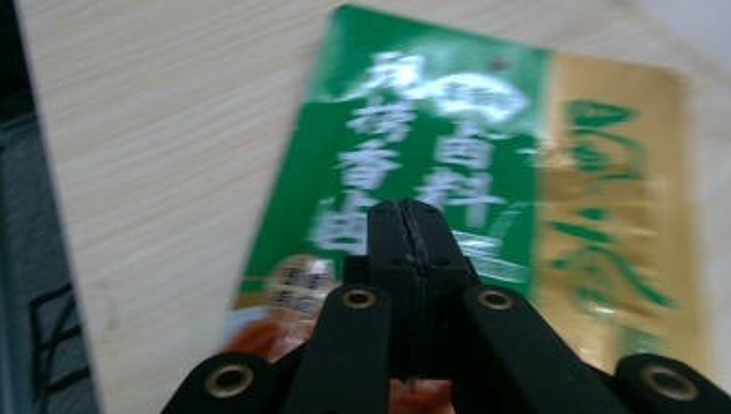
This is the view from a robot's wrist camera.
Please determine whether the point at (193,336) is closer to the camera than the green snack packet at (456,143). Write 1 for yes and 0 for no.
1
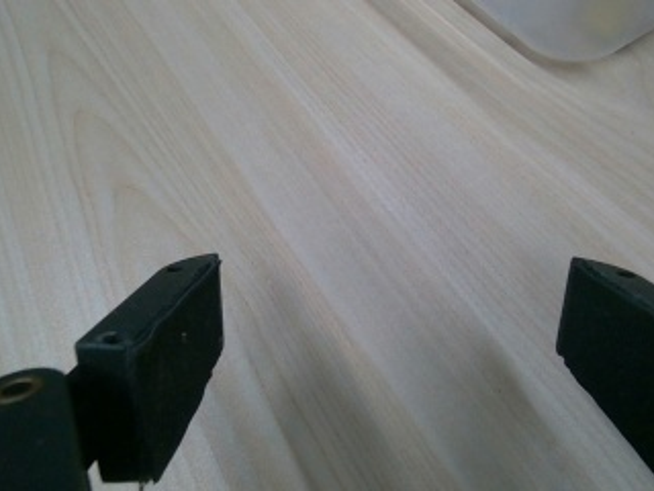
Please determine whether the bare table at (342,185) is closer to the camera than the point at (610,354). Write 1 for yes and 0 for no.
0
